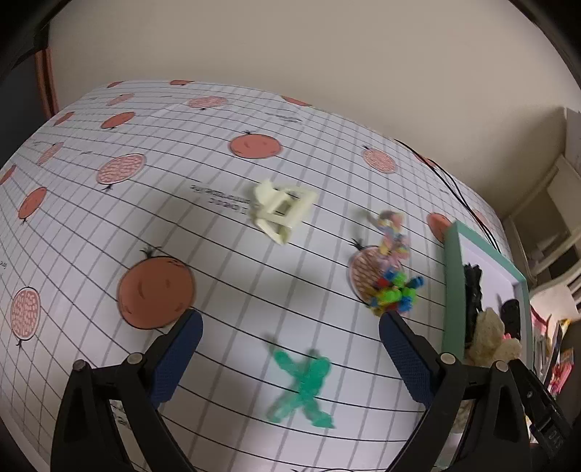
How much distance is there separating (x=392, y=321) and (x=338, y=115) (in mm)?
418

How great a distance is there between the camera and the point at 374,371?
15.1 centimetres

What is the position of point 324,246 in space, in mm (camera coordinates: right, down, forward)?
(32, -3, 204)

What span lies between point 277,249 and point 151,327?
12.2cm

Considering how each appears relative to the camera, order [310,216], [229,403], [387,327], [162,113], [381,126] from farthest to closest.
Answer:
[381,126]
[162,113]
[310,216]
[229,403]
[387,327]

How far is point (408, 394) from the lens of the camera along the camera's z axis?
0.143m

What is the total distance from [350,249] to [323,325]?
8.0cm

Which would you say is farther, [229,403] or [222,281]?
[222,281]

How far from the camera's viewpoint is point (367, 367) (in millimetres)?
152

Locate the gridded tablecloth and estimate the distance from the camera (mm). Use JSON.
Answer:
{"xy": [217, 254], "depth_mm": 178}

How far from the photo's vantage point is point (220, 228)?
0.191 m

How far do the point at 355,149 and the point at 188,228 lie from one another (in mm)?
274

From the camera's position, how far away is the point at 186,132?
260 millimetres

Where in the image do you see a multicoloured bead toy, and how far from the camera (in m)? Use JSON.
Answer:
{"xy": [393, 290], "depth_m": 0.149}

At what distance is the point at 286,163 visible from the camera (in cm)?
25.8

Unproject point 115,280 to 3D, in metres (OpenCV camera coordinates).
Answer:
(-0.145, 0.025, 0.143)

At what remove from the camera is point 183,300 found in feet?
0.497

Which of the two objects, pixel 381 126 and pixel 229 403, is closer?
pixel 229 403

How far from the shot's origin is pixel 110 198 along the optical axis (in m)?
0.180
